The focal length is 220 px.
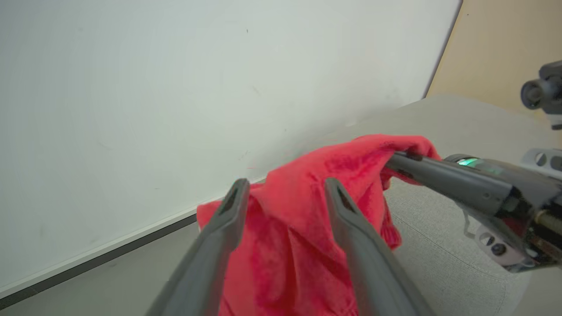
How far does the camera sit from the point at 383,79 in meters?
1.125

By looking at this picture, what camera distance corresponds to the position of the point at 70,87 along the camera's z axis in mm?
417

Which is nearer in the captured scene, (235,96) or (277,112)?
(235,96)

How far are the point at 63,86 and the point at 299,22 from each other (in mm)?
634

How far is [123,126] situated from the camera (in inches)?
20.14

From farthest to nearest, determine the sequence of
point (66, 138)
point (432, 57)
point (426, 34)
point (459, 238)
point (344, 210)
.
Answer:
1. point (432, 57)
2. point (426, 34)
3. point (66, 138)
4. point (459, 238)
5. point (344, 210)

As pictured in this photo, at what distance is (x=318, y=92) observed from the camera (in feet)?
2.866

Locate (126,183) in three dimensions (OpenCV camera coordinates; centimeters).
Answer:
(-42.7, 4.6, 57.9)

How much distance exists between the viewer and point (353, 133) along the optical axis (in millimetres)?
649

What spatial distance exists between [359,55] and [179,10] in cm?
72.7

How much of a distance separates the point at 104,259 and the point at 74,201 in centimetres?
22.9

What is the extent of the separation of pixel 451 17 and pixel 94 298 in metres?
2.150

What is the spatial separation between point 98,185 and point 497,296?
87.0cm

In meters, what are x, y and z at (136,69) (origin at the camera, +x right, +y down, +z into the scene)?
(-0.331, -0.223, 0.476)

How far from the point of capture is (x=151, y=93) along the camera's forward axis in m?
0.516

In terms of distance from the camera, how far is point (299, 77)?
0.778 metres

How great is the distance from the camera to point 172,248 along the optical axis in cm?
71.1

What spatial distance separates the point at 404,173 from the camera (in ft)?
0.499

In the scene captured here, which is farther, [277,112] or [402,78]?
[402,78]

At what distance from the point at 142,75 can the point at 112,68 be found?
0.058 metres

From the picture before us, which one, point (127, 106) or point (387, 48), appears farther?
point (387, 48)

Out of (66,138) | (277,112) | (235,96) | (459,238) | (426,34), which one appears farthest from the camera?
(426,34)

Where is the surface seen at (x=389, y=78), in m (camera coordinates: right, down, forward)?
(0.590, -0.487, 1.159)
